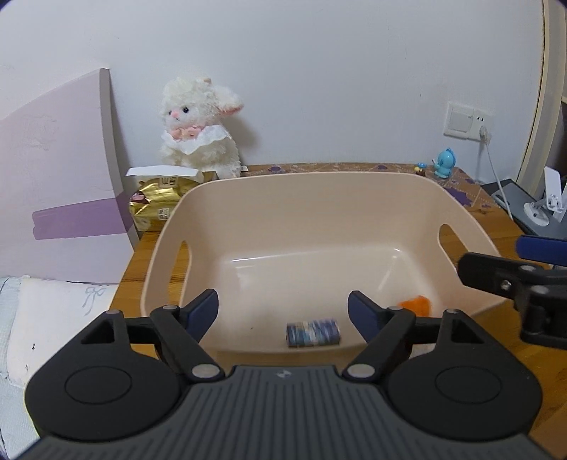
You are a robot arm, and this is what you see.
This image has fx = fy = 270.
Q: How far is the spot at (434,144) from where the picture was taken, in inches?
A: 22.9 in
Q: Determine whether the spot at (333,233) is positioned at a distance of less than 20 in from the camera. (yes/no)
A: yes
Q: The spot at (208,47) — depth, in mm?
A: 423 mm
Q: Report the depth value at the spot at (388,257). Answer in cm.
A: 35.5 cm
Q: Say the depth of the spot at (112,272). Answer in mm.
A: 609 mm
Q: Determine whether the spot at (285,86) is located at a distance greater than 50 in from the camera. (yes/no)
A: no
